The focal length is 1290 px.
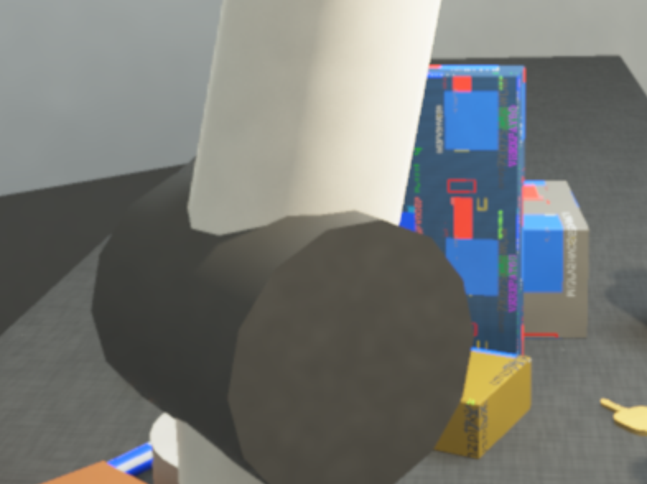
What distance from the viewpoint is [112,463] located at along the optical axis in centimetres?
64.3

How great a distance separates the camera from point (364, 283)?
347mm

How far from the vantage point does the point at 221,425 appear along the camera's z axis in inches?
13.43

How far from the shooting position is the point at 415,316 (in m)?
0.359

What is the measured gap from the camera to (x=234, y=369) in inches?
12.95

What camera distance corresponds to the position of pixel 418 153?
0.743m

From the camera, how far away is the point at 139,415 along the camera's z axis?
0.732 metres

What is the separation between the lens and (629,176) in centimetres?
126.7
